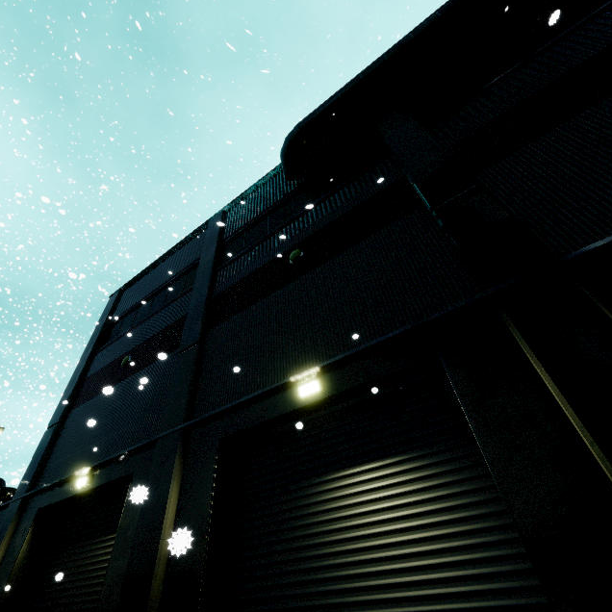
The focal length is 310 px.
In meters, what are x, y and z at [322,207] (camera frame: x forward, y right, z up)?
(9.43, 0.50, 3.03)

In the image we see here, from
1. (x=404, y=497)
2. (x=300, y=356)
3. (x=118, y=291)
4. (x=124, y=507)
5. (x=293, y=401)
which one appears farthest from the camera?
(x=118, y=291)

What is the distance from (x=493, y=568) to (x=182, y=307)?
1088 centimetres

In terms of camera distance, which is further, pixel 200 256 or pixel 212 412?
pixel 200 256

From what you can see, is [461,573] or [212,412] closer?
[461,573]

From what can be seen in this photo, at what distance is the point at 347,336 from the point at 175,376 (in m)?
5.42

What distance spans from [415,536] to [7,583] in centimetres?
1169

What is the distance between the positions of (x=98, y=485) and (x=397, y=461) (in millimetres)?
8459

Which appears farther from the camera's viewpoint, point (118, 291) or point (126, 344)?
point (118, 291)

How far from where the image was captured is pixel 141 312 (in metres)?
14.1

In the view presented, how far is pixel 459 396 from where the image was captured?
440 centimetres

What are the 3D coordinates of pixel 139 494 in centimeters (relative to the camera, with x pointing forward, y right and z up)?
(221, -120, -135)

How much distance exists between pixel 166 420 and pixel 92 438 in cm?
438

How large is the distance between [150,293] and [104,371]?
3.91 m

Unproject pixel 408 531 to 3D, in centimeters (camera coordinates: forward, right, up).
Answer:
(419, 139, -307)

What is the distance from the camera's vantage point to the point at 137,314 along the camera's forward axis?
14348mm

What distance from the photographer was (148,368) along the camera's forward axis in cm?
1048

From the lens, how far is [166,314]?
12.0 meters

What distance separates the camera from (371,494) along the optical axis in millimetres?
4702

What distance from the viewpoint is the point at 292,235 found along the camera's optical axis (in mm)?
9615

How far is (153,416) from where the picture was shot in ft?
28.6

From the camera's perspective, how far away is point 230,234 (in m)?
12.6

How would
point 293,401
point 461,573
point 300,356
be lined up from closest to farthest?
point 461,573
point 293,401
point 300,356
